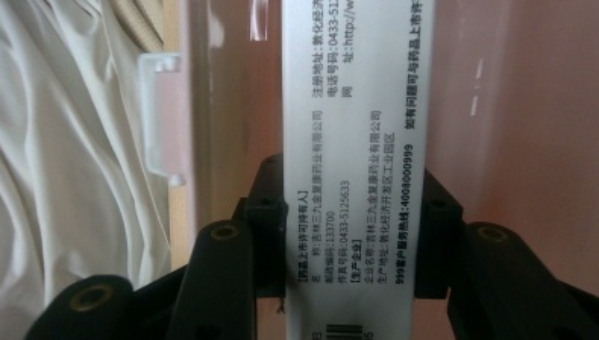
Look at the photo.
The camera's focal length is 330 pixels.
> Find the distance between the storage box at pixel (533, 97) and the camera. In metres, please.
Looks like 0.200m.
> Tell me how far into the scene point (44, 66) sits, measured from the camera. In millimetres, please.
Estimated at 215mm.
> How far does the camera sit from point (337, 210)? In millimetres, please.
It's 74mm away.
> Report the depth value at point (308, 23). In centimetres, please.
Close to 6.5cm.
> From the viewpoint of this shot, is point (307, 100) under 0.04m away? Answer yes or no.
No
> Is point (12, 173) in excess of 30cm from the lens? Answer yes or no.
No
